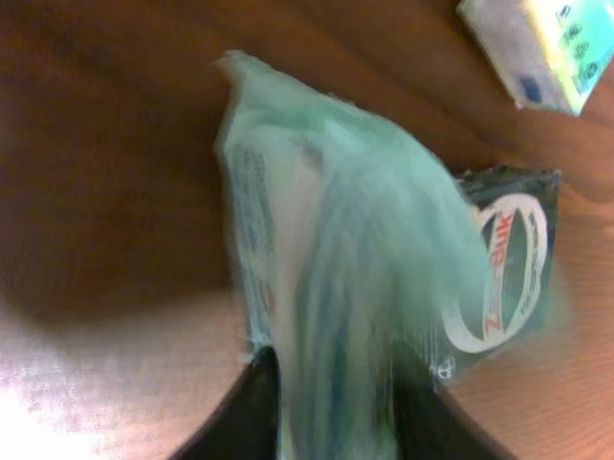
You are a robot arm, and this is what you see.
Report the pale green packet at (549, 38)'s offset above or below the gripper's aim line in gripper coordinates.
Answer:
Shift 2.8 in up.
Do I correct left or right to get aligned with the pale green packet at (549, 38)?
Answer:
Right, judging by the image.
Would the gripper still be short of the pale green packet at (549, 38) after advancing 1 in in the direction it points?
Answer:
Yes
